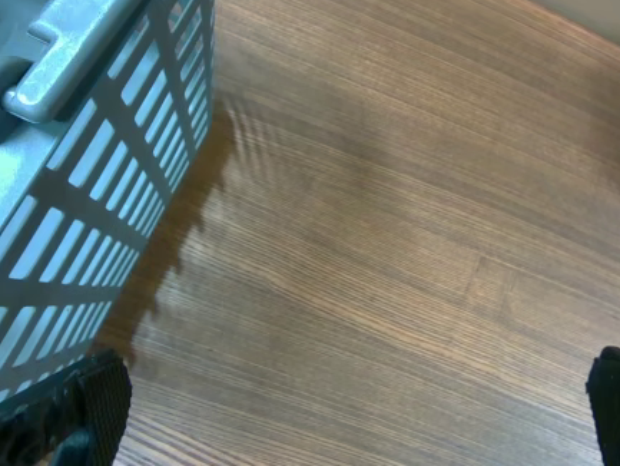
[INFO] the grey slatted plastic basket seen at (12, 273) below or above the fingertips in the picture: Above
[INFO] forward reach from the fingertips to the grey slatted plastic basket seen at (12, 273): 46 millimetres
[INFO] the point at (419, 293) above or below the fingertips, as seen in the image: Above
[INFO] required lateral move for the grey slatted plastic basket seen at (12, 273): Left
